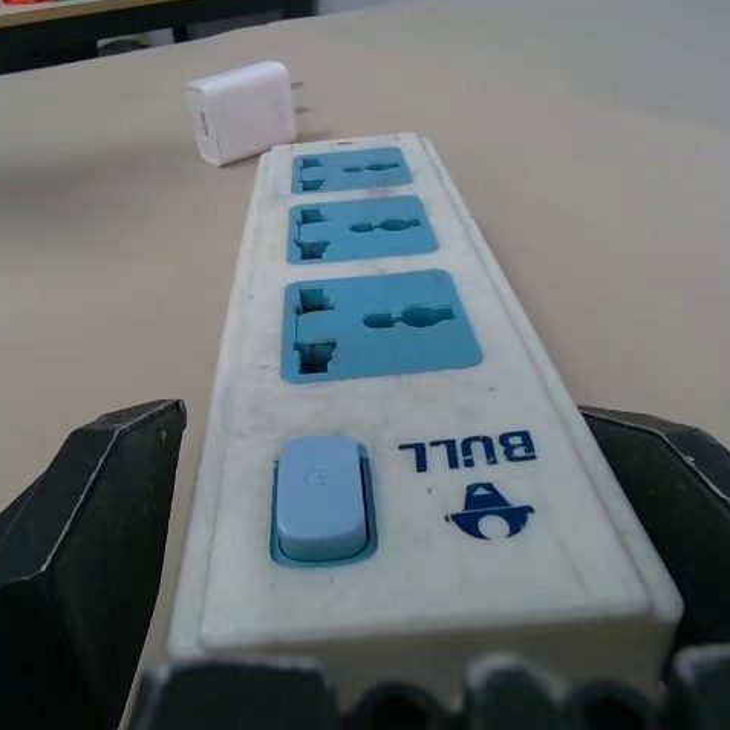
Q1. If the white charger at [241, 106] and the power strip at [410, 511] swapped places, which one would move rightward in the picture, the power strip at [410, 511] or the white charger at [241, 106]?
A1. the white charger

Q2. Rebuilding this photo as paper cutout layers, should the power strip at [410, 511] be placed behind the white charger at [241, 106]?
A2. no

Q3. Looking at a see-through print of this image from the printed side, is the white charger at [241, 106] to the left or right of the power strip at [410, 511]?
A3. left

